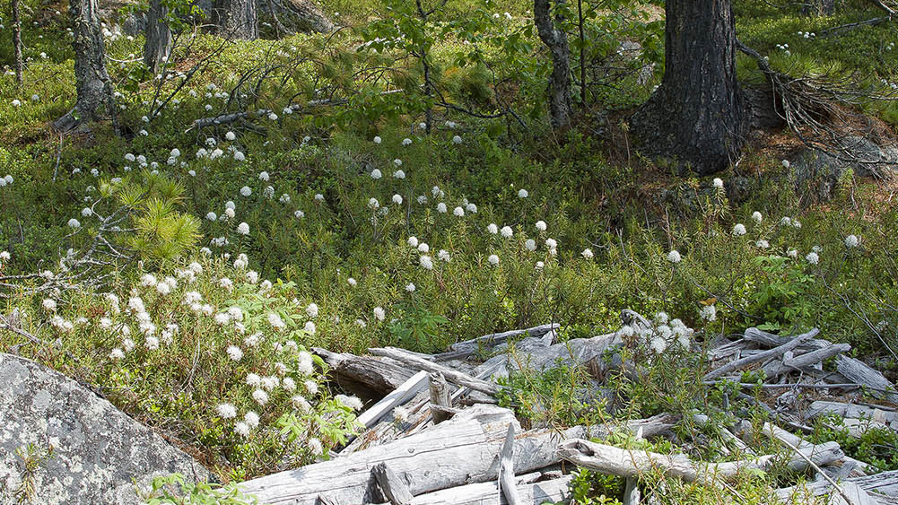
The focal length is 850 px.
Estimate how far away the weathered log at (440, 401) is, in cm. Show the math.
Edges: (433, 373), (444, 420)
Real span ≈ 26.2 cm
Apparent span = √((444 - 433)² + (420 - 373)²) = 48 px
Depth = focal length × real span / apparent span = 850 × 26.2 / 48 = 464.0 cm
